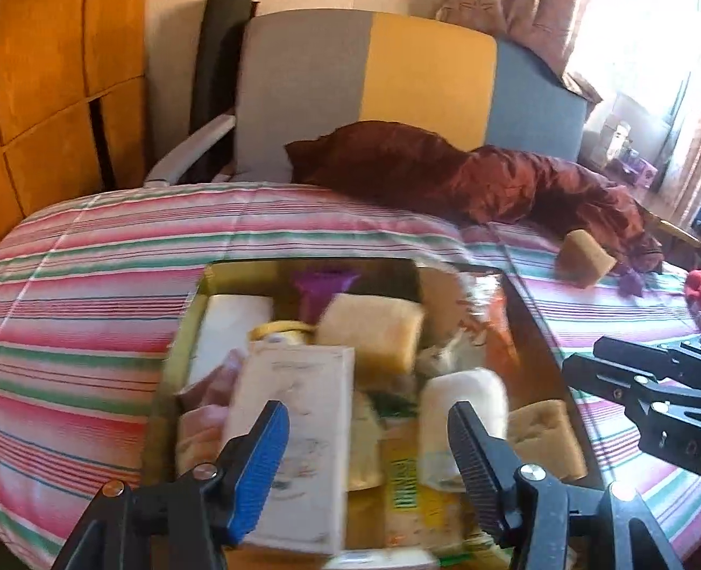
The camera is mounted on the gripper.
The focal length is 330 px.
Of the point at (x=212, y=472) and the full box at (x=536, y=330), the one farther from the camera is the full box at (x=536, y=330).
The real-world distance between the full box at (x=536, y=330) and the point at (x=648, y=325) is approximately 32.1 cm.
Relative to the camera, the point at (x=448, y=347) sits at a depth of 21.5 cm.
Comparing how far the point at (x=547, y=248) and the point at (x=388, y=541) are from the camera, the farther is the point at (x=547, y=248).
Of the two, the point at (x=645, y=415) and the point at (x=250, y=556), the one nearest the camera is the point at (x=645, y=415).
